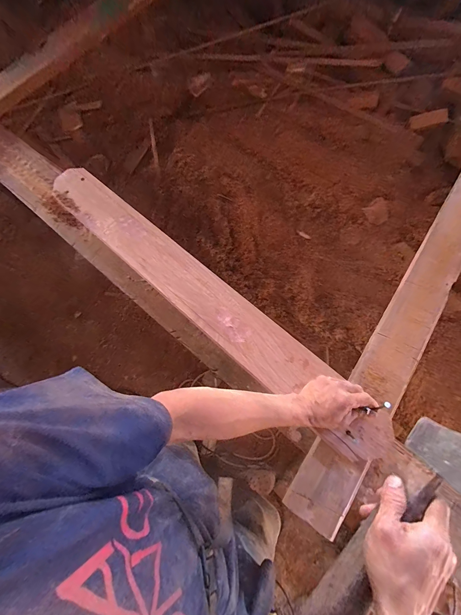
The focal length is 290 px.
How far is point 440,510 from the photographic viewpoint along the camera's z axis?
1.007ft

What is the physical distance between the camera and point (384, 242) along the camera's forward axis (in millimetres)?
1017

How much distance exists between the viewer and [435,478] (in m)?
0.316

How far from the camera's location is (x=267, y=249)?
1013mm

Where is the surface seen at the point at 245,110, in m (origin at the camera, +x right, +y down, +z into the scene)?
(0.060, -0.769, 1.123)

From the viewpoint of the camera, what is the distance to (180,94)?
114.0 centimetres

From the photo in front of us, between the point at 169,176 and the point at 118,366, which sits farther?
the point at 118,366

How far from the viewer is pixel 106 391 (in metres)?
0.334

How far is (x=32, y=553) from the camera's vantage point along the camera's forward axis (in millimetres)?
181

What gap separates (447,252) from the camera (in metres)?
0.669

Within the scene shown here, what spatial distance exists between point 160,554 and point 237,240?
868mm

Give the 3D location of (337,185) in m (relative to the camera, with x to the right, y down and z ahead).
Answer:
(0.377, -0.429, 1.014)

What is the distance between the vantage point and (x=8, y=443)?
197mm

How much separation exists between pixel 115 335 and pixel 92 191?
2.873 feet

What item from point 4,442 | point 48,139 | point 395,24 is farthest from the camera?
point 48,139

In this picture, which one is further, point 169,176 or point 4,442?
point 169,176

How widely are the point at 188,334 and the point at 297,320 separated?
0.480 meters

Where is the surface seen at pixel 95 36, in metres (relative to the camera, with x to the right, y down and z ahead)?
(-0.513, -1.030, 1.098)

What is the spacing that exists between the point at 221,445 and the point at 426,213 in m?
1.206

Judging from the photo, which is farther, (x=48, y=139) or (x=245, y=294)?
(x=48, y=139)

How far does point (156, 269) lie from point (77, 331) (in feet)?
3.428

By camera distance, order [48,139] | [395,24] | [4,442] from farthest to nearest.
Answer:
[48,139]
[395,24]
[4,442]

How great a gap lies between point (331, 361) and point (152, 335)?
0.861 metres
